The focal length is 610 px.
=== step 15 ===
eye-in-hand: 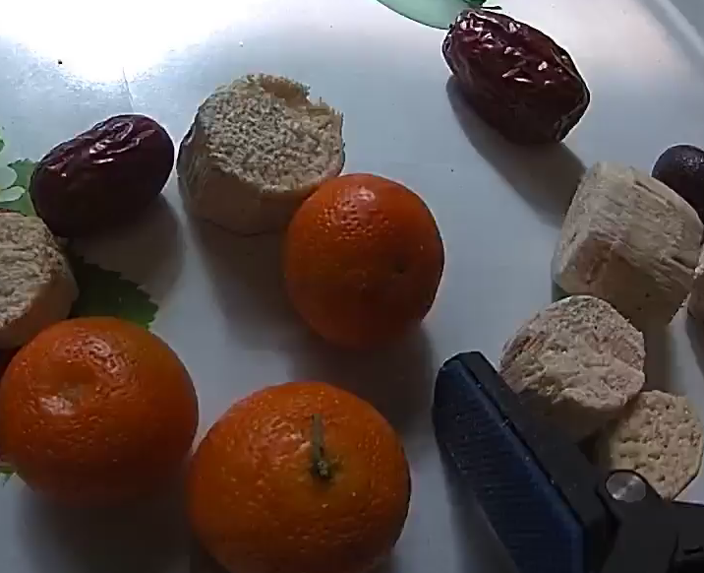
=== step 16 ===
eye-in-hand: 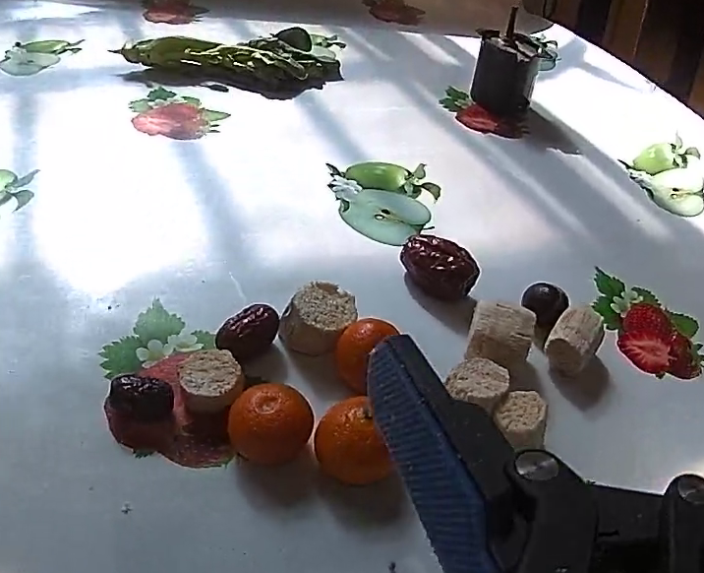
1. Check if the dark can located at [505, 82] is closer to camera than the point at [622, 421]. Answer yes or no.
no
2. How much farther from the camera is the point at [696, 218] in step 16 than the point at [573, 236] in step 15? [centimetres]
29.4 centimeters
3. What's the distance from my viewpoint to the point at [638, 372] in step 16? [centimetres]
30.6 centimeters
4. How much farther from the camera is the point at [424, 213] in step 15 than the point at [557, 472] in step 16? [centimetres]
3.0 centimeters
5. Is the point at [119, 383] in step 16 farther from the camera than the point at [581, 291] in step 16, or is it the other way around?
the point at [581, 291] in step 16
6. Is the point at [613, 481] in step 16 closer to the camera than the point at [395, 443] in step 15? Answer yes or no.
no
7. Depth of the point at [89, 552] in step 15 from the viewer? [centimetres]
9.4 centimeters
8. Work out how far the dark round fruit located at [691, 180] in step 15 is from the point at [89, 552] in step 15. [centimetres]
16.8 centimeters
